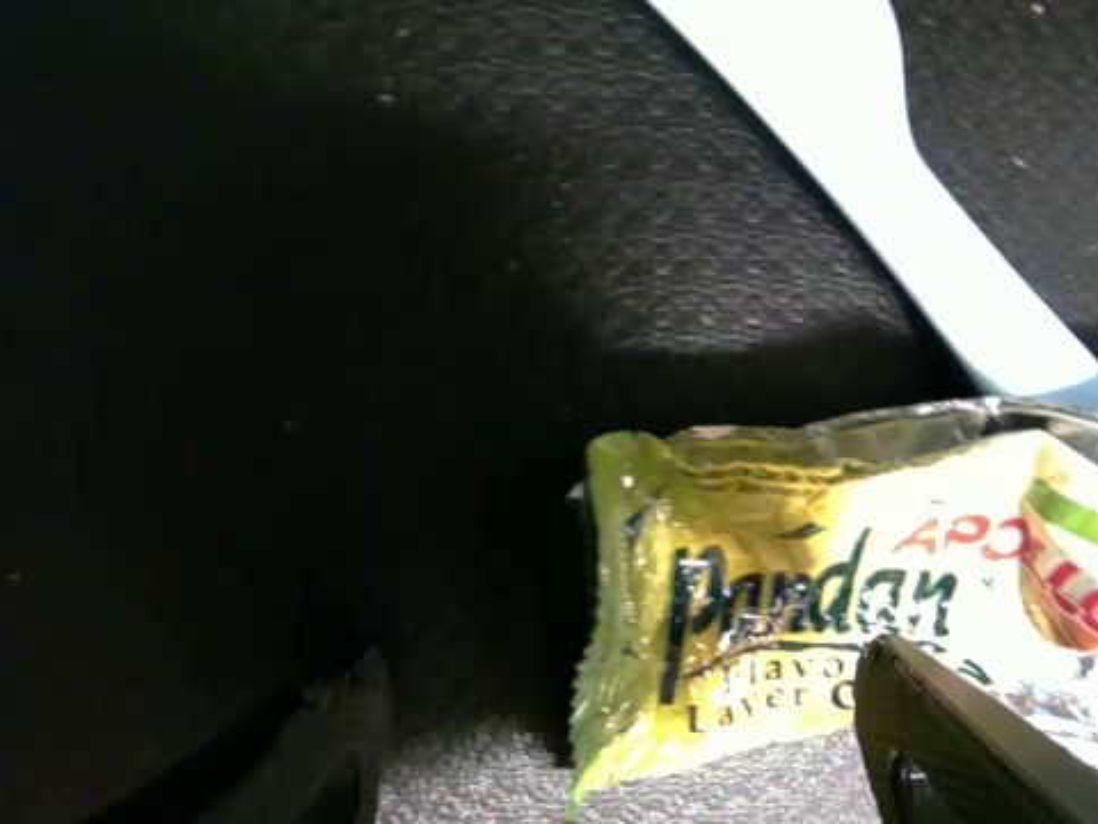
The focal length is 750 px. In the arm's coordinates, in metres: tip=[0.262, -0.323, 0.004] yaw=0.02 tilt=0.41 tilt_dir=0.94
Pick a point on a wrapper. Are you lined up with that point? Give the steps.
Wrapper: pixel (1080, 548)
Spot straight below the gripper: (617, 675)
Gap right in the image ≈ 0.054 m
Gap up in the image ≈ 0.018 m
Image right, in the arm's axes = (cos(yaw), sin(yaw)) = (cos(0.02), sin(0.02)) = (1.000, 0.020)
Image up, in the arm's axes = (-sin(yaw), cos(yaw)) = (-0.020, 1.000)
Move = gap right × image right + gap up × image up = 0.054 × (1.000, 0.020) + 0.018 × (-0.020, 1.000) = (0.054, 0.019) m
New position = tip + move = (0.262, -0.323) + (0.054, 0.019) = (0.316, -0.304) m
Distance to move = √(0.054² + 0.019²) = 0.057 m
Lined up (within 0.02 m)? 0.057 ≥ 0.02, so no
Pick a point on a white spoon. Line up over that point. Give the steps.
White spoon: pixel (806, 56)
Spot straight below the gripper: (617, 675)
Gap right in the image ≈ 0.026 m
Gap up in the image ≈ 0.079 m
Image right, in the arm's axes = (cos(yaw), sin(yaw)) = (cos(0.02), sin(0.02)) = (1.000, 0.020)
Image up, in the arm's axes = (-sin(yaw), cos(yaw)) = (-0.020, 1.000)
Move = gap right × image right + gap up × image up = 0.026 × (1.000, 0.020) + 0.079 × (-0.020, 1.000) = (0.024, 0.080) m
New position = tip + move = (0.262, -0.323) + (0.024, 0.080) = (0.286, -0.243) m
Distance to move = √(0.024² + 0.080²) = 0.084 m
Lined up to begin with (within 0.02 m)? 0.084 ≥ 0.02, so no
